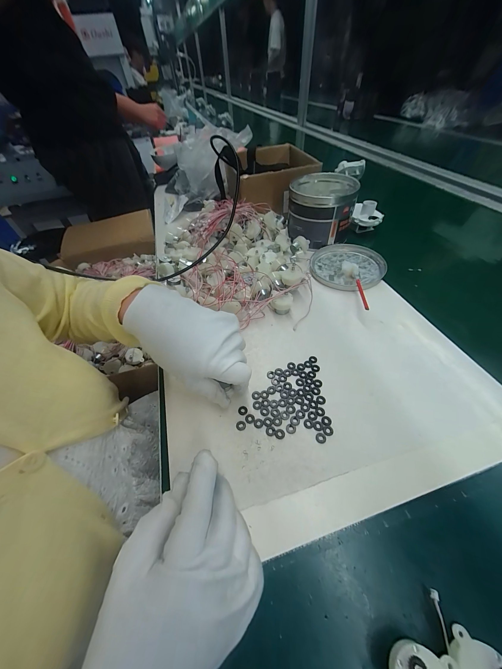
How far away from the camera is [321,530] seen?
19.5 centimetres

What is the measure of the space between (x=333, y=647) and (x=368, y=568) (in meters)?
0.053

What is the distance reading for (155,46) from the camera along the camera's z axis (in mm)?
1717

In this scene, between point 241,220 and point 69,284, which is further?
point 241,220

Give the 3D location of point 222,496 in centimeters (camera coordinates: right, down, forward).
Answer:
(-2.2, 12.9, 18.2)

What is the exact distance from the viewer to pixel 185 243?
0.462 m

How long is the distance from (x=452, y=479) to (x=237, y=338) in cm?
24.2

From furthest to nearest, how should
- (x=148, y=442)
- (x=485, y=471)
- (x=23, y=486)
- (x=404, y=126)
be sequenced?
(x=404, y=126) → (x=148, y=442) → (x=485, y=471) → (x=23, y=486)

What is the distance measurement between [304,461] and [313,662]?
4.77 inches

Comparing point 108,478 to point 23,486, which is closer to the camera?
point 23,486

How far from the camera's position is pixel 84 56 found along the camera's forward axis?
1.918 ft

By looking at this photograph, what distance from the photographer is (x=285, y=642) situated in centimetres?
16.0

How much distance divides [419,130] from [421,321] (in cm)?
149.6

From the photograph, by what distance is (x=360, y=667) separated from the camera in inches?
5.96

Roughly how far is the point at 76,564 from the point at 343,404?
0.857ft

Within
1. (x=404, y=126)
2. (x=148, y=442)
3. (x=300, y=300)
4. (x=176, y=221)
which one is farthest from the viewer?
(x=404, y=126)

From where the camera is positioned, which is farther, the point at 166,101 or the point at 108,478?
the point at 166,101

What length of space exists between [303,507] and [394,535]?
75 millimetres

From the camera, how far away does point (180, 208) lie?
604mm

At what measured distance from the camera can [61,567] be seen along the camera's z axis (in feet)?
0.486

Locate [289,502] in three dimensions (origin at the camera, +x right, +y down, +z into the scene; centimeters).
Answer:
(3.5, 15.3, 21.0)

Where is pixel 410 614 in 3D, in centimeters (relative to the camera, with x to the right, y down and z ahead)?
(11.4, 20.0, 16.4)

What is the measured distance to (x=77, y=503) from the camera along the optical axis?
0.169m
